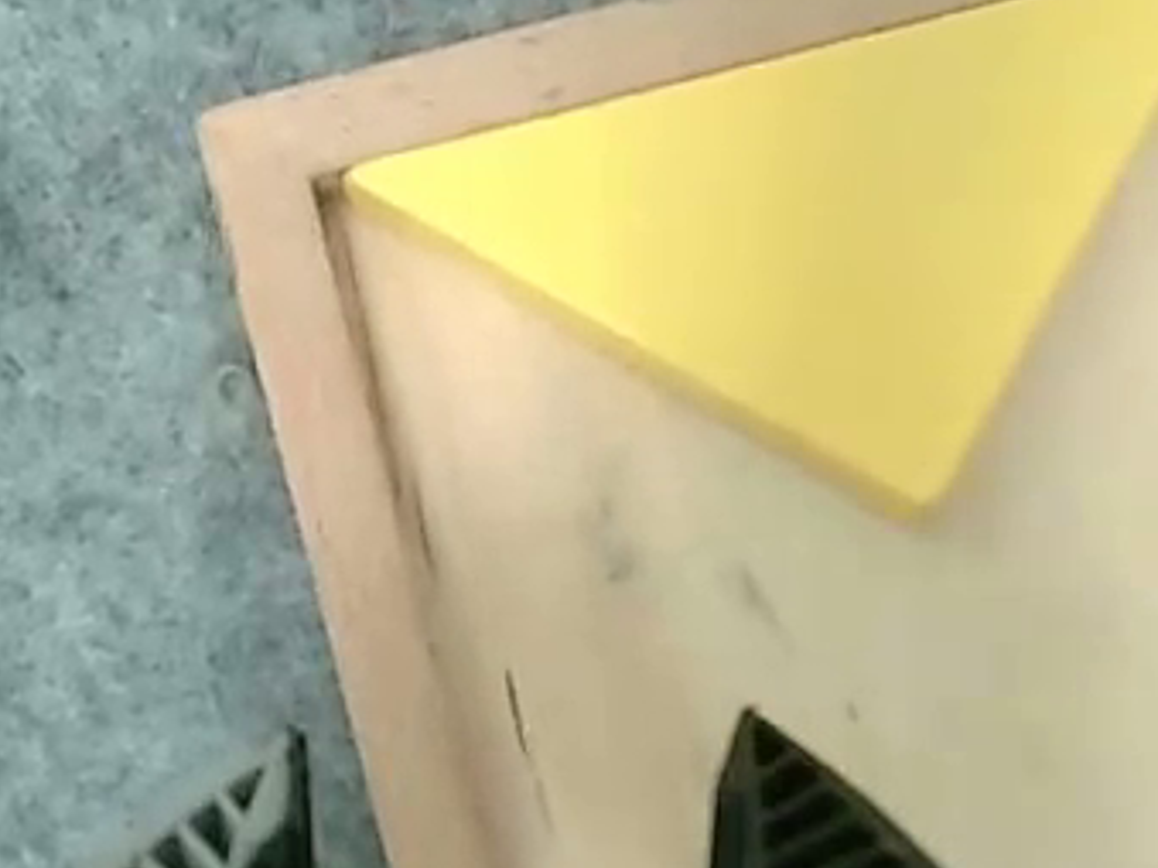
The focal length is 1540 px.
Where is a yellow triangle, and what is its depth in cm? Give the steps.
Position in the image: (828, 237)
Edges: (792, 57), (907, 511)
Apparent span = sqrt((907 - 792)**2 + (511 - 57)**2) = 468 px
Real span ~ 4.8 cm
Distance from the camera = focal length * real span / apparent span = 1540 * 4.8 / 468 = 15.8 cm
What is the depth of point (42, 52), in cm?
16.8
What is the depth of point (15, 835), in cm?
16.1
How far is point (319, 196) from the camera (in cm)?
16.1
